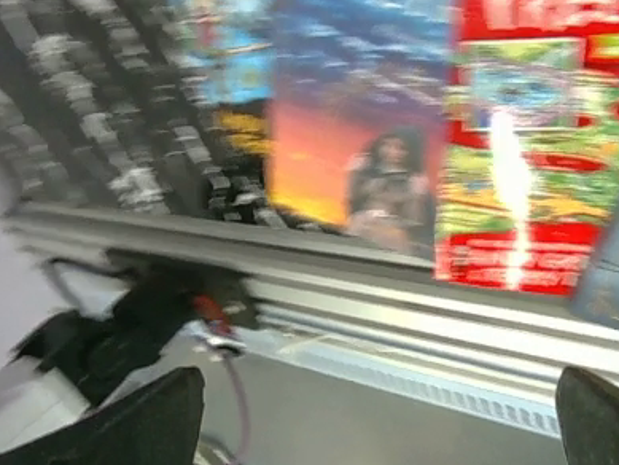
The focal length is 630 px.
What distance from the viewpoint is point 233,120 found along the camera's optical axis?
39.7 centimetres

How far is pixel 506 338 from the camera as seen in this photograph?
0.40m

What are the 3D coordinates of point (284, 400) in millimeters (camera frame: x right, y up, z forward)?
(-28, -186, 682)

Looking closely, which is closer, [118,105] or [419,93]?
[419,93]

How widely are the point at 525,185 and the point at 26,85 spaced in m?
0.45

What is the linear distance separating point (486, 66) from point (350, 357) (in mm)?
350

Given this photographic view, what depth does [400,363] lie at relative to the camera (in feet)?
1.62

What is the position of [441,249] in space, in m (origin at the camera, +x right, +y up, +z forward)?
(0.065, -0.008, 0.302)

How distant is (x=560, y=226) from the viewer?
271 millimetres

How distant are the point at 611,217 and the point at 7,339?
783mm

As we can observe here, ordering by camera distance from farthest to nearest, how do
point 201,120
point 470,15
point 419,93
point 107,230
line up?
point 107,230 > point 201,120 > point 419,93 > point 470,15

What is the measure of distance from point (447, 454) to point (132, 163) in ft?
1.23

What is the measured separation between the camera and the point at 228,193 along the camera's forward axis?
1.595 ft

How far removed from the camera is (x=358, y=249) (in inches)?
17.26

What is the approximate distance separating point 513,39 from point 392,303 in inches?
10.32

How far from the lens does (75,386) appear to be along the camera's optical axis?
52.2 cm

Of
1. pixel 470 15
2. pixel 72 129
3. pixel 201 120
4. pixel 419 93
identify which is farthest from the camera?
pixel 72 129

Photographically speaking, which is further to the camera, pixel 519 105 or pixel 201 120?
pixel 201 120

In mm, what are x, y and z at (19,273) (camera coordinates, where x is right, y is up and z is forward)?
(-366, -54, 839)

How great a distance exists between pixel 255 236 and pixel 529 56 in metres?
0.31

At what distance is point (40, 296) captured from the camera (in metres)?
0.86

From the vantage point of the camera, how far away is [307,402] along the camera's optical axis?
649 mm

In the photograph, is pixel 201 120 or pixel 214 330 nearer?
pixel 201 120
